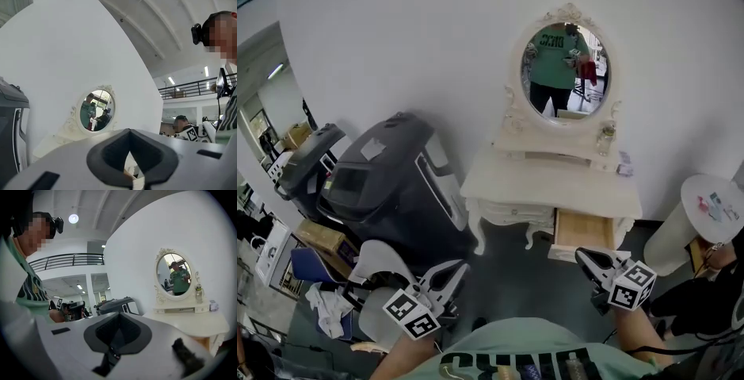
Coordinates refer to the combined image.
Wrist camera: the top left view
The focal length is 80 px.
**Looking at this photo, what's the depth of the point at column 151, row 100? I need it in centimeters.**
about 171.2 centimeters

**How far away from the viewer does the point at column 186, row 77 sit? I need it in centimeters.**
about 372.3 centimeters

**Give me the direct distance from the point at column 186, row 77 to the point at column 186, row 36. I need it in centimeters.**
about 262.1 centimeters

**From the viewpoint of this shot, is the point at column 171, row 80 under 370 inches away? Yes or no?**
yes

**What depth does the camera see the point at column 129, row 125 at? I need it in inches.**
about 48.4 inches

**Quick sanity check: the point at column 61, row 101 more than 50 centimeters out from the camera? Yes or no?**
yes

